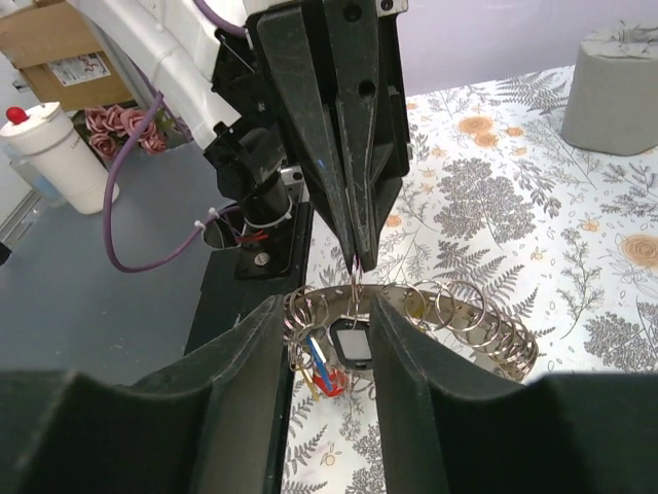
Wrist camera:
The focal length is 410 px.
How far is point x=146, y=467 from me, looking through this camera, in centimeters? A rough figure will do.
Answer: approximately 5cm
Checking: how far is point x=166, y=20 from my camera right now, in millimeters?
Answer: approximately 333mm
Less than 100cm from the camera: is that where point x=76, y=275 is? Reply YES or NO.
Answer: YES
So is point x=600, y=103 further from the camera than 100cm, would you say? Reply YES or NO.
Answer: NO
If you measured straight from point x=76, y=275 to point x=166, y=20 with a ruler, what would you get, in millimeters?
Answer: approximately 390mm
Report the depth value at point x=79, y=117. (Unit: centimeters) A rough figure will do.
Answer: approximately 85cm
